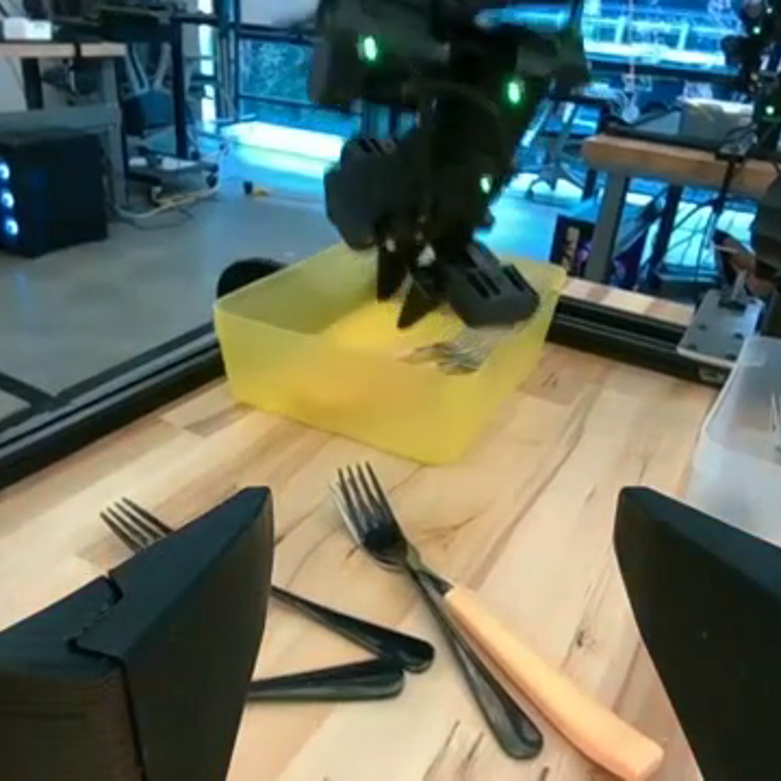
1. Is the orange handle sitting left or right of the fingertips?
Right.
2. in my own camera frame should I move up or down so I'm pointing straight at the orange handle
Down.
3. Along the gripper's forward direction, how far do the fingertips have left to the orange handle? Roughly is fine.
10 cm.
